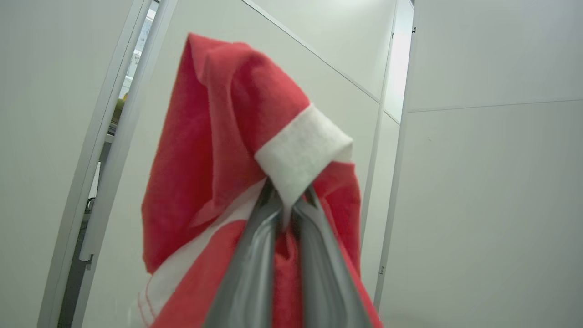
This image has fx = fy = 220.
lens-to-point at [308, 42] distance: 77.8 cm.
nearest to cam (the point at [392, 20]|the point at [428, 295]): The point at [428, 295].
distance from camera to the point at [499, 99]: 80.6 cm.
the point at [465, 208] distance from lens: 83.8 cm.
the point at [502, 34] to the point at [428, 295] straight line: 107.4 cm.
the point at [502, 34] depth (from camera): 81.4 cm.
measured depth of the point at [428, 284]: 88.8 cm.
